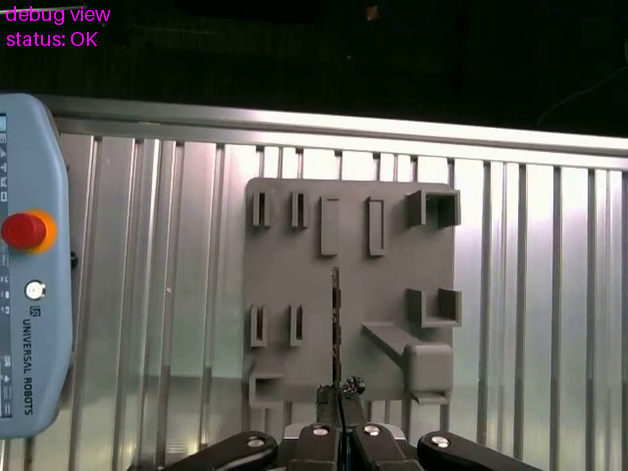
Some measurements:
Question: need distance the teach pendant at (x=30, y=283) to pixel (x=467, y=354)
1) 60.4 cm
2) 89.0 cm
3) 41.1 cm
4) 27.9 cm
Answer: 3

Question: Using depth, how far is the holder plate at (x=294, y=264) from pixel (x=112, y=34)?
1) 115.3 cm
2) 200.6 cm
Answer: 1

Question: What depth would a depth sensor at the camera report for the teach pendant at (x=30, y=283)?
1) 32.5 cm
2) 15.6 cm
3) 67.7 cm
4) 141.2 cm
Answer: 1

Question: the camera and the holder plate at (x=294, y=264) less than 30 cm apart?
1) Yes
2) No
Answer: 2

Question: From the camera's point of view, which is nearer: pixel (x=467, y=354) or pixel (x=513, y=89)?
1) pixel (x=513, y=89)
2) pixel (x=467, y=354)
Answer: 2

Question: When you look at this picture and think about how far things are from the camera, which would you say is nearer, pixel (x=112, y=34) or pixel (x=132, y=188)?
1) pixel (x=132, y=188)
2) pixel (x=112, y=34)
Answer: 1

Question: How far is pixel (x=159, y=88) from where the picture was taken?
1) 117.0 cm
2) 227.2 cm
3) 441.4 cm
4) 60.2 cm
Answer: 1

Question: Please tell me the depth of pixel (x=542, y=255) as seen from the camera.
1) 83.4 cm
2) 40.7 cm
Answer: 2

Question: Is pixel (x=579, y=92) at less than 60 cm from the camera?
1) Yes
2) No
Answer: 2

